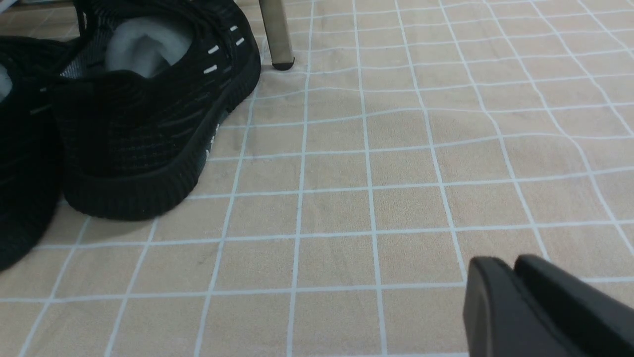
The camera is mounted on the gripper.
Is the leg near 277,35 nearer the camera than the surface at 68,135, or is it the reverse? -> The surface at 68,135
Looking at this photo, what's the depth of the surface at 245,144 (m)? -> 0.319 m
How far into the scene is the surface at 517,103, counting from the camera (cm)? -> 32.0 cm
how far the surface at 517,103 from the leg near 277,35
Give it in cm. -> 19.0 cm
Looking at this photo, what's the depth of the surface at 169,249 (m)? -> 0.258 m
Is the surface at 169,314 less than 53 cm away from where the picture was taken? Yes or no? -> Yes
